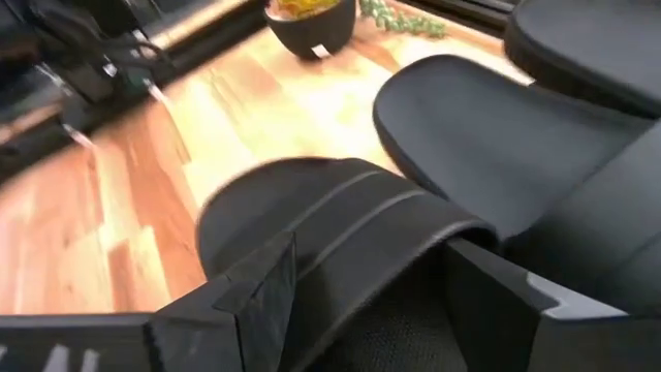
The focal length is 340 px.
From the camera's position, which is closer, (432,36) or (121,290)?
(121,290)

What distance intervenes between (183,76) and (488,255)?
0.475 metres

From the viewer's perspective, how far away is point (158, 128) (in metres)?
0.393

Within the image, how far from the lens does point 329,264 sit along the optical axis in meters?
0.103

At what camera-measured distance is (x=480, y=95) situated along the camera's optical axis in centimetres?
18.0

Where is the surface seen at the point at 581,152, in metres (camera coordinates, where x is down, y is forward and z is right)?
(-0.015, 0.144, 0.106)

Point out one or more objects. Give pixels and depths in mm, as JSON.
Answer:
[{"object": "wide strap", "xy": [341, 223], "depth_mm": 113}]

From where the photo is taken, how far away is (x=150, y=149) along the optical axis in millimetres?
372

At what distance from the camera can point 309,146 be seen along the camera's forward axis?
0.303 metres

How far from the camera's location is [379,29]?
1.274 feet

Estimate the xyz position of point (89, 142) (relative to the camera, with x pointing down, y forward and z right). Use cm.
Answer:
(-5.6, 41.7, -31.4)

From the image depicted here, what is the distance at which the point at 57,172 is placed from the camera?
1.309 ft

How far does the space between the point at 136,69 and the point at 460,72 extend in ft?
1.376

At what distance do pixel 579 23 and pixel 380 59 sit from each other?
7.51 inches

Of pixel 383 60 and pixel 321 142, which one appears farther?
pixel 383 60

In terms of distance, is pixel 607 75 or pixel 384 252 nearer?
pixel 384 252

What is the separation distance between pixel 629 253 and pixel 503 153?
2.60 inches

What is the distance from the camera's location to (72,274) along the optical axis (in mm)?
289
